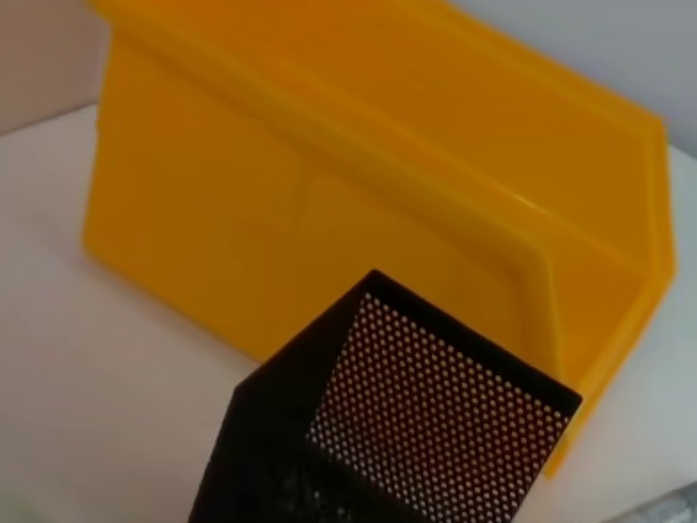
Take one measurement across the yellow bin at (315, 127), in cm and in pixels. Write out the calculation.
Real size ≈ 16.9 cm
Edge pixels: (256, 359), (449, 6)
Apparent size = √((449 - 256)² + (359 - 6)²) = 402 px
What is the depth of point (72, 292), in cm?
42.0
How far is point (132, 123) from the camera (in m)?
0.39
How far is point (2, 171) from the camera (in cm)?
46.4
